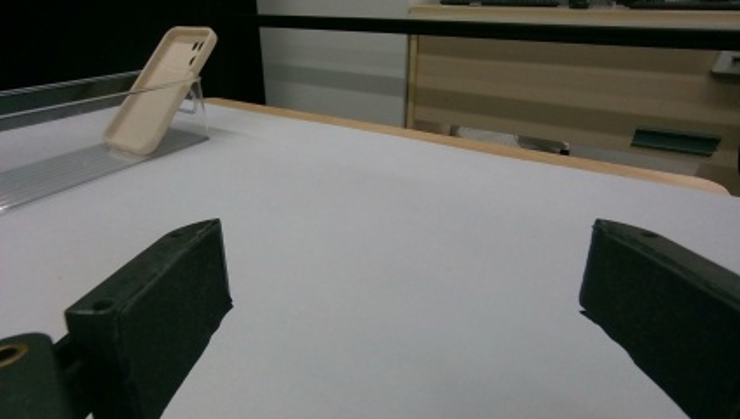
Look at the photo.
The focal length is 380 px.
> How far does the beige phone case at (159, 88) lie from the point of view of this shot? (Unit: cm) Number only.
39.1
> Tell me whether the surface at (730, 152) is closer to the camera than the surface at (156, 330). Reply YES or NO.
NO
> What is the depth value of the surface at (191, 301)? (Unit: cm) Number only.
7.7
> What margin of depth does the surface at (398, 49) have over the surface at (283, 287)? (Unit: cm) Number only.
121.4
> From where the camera stands, is the surface at (412, 105) or the surface at (705, 56) closer?
surface at (705, 56)
> Let me check the distance from the surface at (412, 105) to the beige phone case at (159, 88). (Unit: cm) Number only.
126.4
